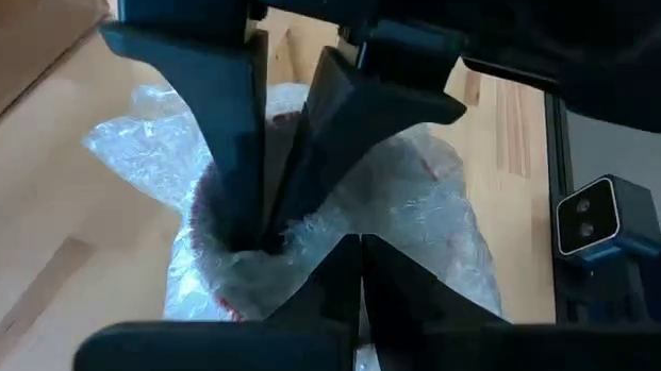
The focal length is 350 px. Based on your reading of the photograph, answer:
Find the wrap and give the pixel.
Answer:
[423,208]

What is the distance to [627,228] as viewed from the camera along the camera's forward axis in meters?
0.189

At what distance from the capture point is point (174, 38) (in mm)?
75

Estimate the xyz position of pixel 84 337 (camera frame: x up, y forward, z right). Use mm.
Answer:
(-78, 173, -126)

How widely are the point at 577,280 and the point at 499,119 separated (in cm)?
14.1

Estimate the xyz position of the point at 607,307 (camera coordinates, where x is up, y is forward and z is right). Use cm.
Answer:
(-7.1, 19.8, 16.1)

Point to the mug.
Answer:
(332,234)

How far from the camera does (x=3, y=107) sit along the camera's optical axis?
0.231 meters

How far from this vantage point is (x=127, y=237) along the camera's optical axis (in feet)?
0.664

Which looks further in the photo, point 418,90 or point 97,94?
point 97,94

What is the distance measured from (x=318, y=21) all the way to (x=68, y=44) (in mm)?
208

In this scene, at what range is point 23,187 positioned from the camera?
20.8 cm

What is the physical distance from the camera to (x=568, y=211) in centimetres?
22.7

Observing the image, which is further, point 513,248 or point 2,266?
point 513,248

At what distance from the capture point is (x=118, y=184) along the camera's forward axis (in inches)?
8.58

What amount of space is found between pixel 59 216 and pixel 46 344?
0.073 m

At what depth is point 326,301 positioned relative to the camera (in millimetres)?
64

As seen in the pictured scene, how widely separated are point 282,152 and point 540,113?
0.279m

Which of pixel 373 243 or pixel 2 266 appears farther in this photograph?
pixel 2 266
